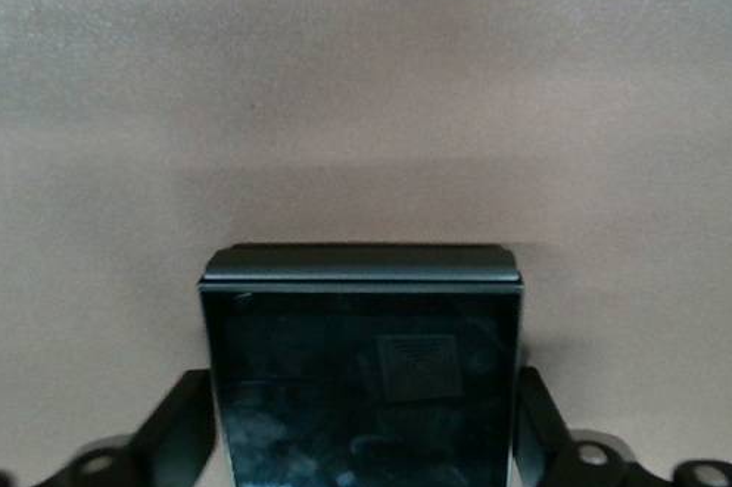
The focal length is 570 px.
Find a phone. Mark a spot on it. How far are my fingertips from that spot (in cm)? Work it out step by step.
Where the fingertips would meet: pixel (360, 384), depth ≈ 16.4 cm
Phone: pixel (367, 359), depth ≈ 12.8 cm
Forward = object depth − fingertip depth = 12.8 − 16.4 = -3.6 cm
Right of the fingertips ≈ 0.4 cm
Down from the fingertips ≈ -1.9 cm
Straight-line distance = √(forward² + right² + down²) = √((-3.6)² + 0.4² + (-1.9)²) = 4.1 cm
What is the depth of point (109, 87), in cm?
12.6
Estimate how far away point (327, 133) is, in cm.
12.8
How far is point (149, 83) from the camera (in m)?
0.126
